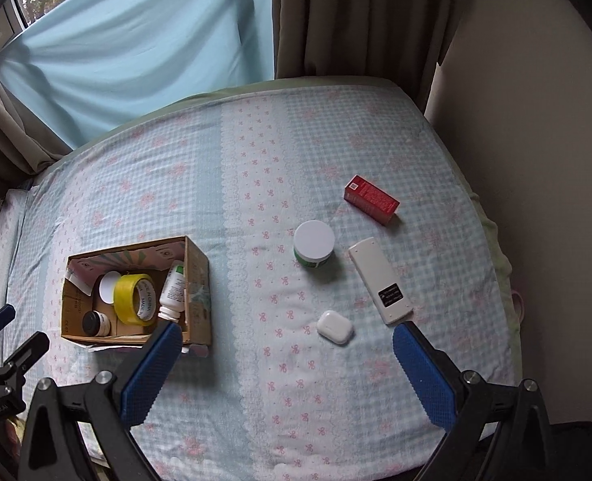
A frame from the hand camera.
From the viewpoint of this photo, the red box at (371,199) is 0.459 m away.
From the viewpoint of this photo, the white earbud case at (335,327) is 0.392 m away.
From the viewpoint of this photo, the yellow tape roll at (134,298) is 0.366 m away.
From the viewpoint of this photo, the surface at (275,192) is 0.515 m away.
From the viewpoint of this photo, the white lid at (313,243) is 0.414 m away.
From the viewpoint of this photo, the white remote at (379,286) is 0.417 m away.
